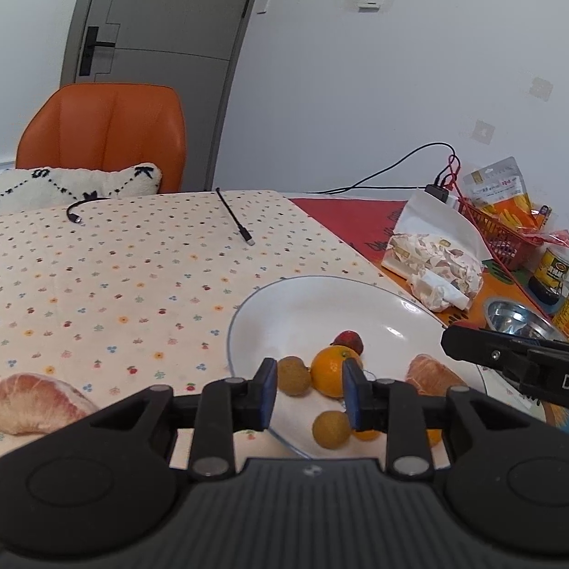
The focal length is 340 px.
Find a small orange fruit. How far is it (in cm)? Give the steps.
Location: (327, 364)
Edges: (319, 391), (347, 347)
Apparent span = √((347 - 319)² + (391 - 347)²) = 52 px
Actual span ≈ 3.7 cm
Distance from the camera = focal length · actual span / apparent span = 340 · 3.7 / 52 = 24.2 cm
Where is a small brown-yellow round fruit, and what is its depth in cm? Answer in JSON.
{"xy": [332, 431], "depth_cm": 20.1}
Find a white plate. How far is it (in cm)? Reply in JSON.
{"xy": [293, 317], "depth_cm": 29.0}
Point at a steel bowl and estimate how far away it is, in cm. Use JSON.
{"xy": [505, 315], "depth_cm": 36.4}
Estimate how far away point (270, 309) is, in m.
0.275
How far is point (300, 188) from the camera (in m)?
1.269
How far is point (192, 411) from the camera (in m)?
0.092
